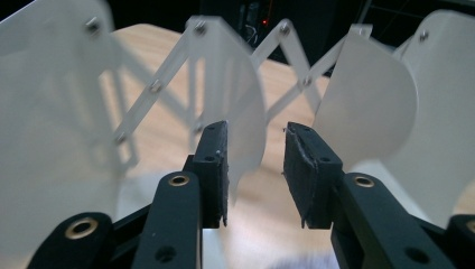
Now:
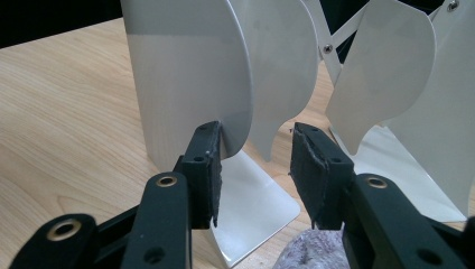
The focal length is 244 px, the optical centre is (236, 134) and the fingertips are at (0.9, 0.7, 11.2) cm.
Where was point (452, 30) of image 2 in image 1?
[426, 55]
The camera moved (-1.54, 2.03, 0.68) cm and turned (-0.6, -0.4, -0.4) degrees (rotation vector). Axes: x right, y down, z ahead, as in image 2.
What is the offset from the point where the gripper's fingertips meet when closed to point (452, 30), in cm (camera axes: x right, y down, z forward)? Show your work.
Match in image 1: (426, 55)
Lens distortion: small
Corrected for the turn = (426, 55) rotated by (0.6, 0.4, 0.4) degrees = (430, 53)
Parallax in y = 53 - 30 = 23 px
Pixels from centre = 53 - 134 = -81 px
Depth = (focal length · move down - pixels from centre · move ahead) / parallax = (244 · 2.03 - (-81) · 0.68) / 23 = (495.32 - (-55.08)) / 23 = 550.4 / 23 = 23.9 cm
Right of the camera = (x - centre x) · depth / focal length = (452 - 236) · 23.9 / 244 = 21.2 cm
Down from the camera = (y - centre y) · depth / focal length = (30 - 134) · 23.9 / 244 = -10.2 cm
Offset = (right, down, depth) - fingertips = (21.2, -10.2, 23.9) - (0.9, 0.7, 11.2) = (20.3, -10.9, 12.7) cm
Between the fingers? no
